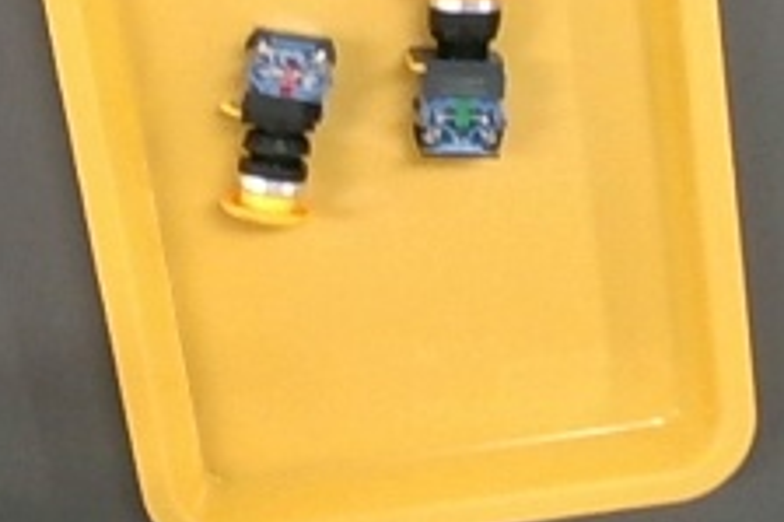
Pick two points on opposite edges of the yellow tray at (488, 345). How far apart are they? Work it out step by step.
Real size ≈ 26.4 cm
Edge pixels: (86, 194), (721, 86)
Size in the image = √((721 - 86)² + (194 - 86)²) = 644 px
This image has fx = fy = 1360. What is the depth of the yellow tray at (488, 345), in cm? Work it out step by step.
Distance = focal length · real size / size in the image = 1360 · 26.4 / 644 = 55.8 cm
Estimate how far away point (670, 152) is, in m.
0.575
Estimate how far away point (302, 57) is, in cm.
54.6
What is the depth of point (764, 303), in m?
0.592
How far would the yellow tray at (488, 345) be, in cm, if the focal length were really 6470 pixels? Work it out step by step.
Distance = focal length · real size / size in the image = 6470 · 26.4 / 644 = 265.2 cm
